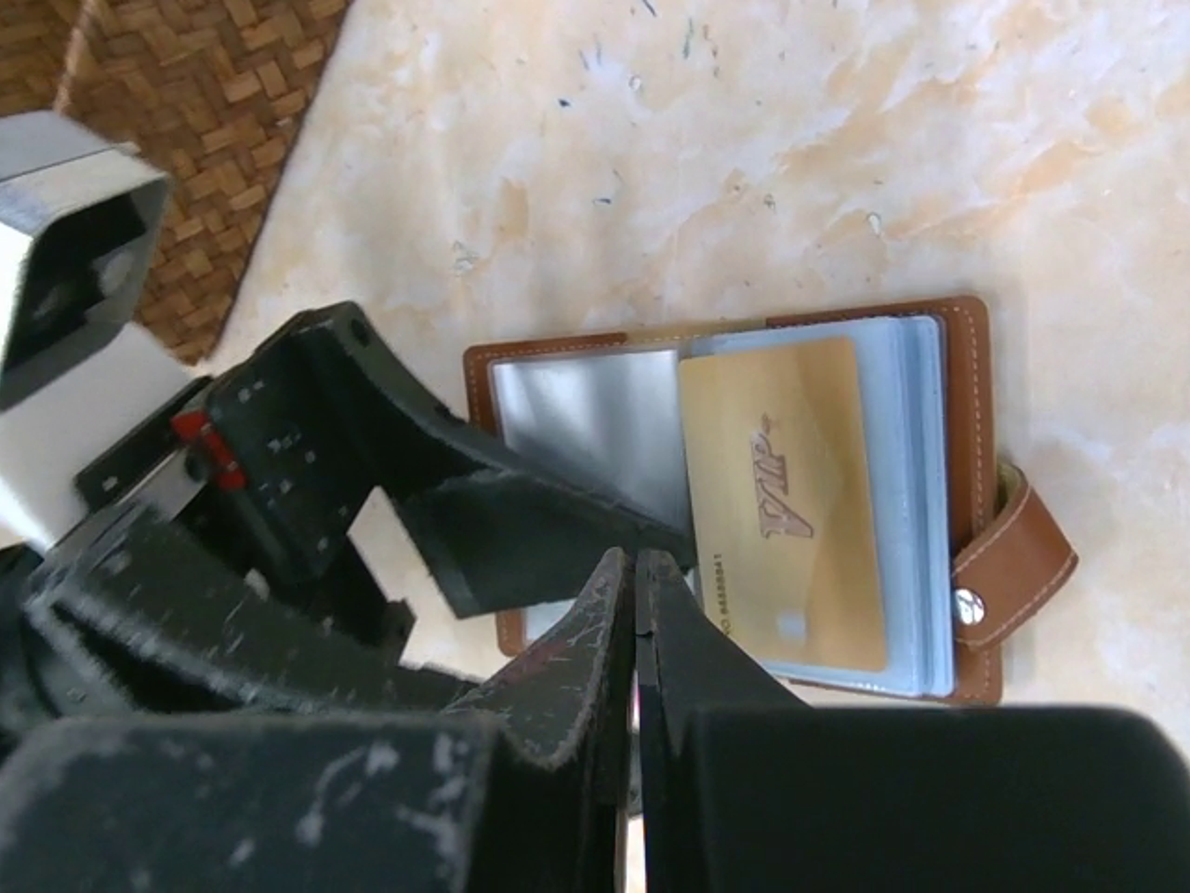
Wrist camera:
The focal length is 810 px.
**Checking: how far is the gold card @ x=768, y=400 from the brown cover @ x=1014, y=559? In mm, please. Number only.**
71

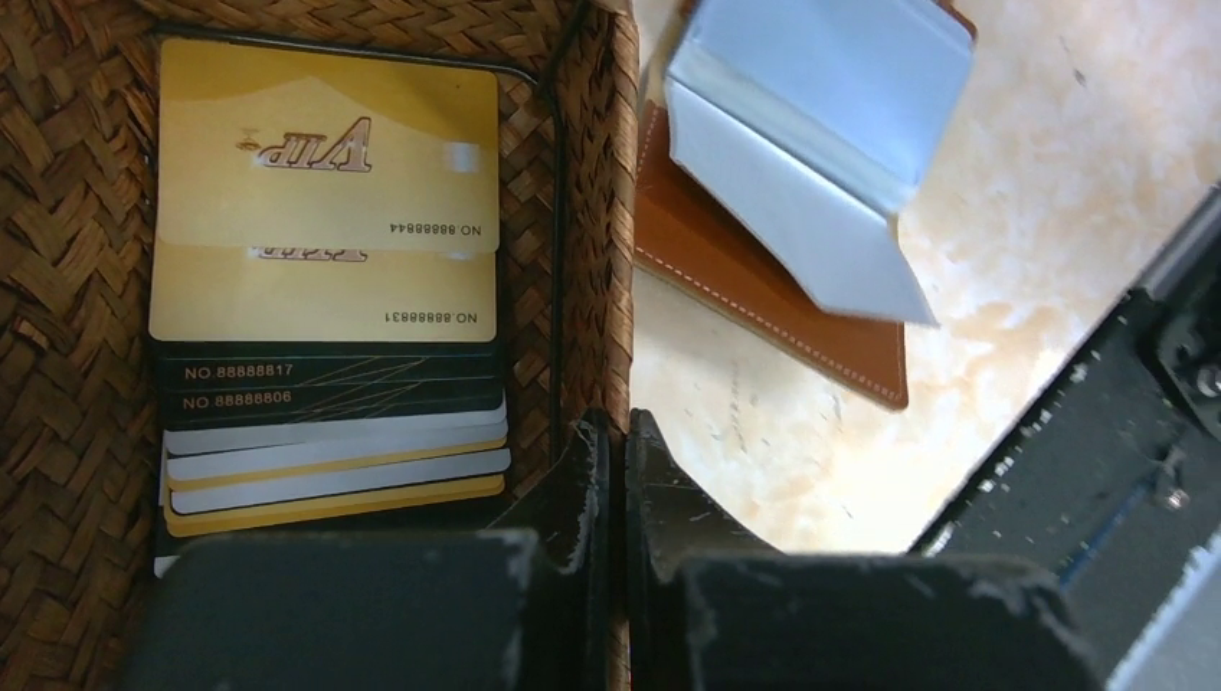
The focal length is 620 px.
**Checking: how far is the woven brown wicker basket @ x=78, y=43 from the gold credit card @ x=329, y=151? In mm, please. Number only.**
53

